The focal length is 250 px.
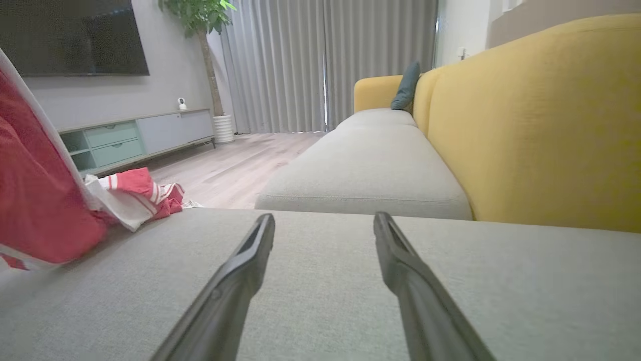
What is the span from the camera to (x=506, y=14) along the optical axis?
1163mm

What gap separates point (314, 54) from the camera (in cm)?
343.9

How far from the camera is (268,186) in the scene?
0.71m

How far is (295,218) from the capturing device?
0.44m

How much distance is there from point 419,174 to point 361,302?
508 mm

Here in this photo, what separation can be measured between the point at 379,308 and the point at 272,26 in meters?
4.14

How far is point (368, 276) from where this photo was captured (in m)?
0.27

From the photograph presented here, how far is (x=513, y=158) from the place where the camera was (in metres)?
0.46

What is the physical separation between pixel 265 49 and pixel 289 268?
406.1cm

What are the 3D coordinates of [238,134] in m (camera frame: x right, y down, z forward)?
(-1.393, -1.118, 4.175)

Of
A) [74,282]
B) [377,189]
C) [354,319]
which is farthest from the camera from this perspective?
[377,189]

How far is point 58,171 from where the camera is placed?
33.2 cm

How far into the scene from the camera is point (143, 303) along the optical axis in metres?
0.27

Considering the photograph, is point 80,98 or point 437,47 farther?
point 437,47

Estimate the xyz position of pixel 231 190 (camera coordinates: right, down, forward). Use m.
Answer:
(-0.614, -0.068, 1.697)

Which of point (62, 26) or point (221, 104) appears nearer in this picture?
point (62, 26)

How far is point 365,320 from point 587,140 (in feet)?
1.58

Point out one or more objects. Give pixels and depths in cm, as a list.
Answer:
- yellow backrest [541, 125]: 41.0 cm
- wooden floor [236, 170]: 214.6 cm
